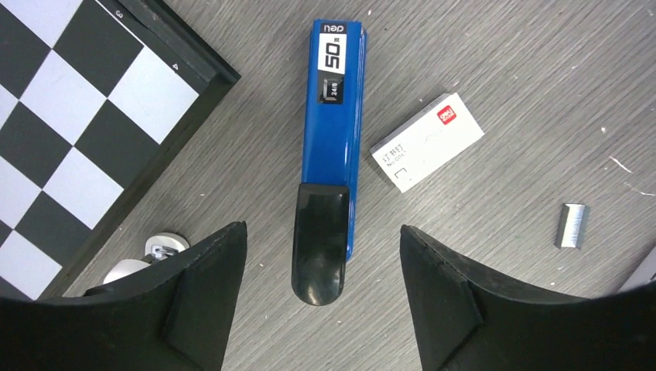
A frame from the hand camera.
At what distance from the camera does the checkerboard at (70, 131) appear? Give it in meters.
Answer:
0.181 meters
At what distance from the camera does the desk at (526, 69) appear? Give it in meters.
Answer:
0.188 meters
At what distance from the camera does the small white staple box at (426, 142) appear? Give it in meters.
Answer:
0.186 meters
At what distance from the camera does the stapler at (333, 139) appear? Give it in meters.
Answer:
0.163 meters
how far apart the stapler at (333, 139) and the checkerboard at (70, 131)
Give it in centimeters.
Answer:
14.4 centimeters
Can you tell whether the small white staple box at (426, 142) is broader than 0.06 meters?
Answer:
No
